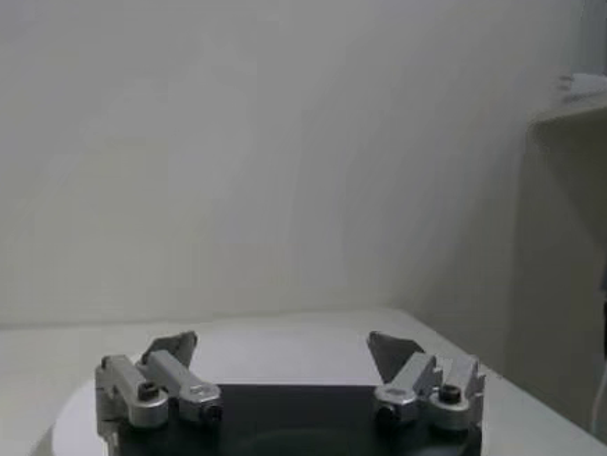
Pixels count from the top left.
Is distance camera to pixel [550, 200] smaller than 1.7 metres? Yes
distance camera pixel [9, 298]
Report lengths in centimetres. 60.7 centimetres
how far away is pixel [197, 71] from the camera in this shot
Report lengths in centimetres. 63.2 centimetres
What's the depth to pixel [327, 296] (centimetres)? 70.9 centimetres
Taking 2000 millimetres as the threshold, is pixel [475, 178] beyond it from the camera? No
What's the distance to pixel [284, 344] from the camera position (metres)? 0.543 metres
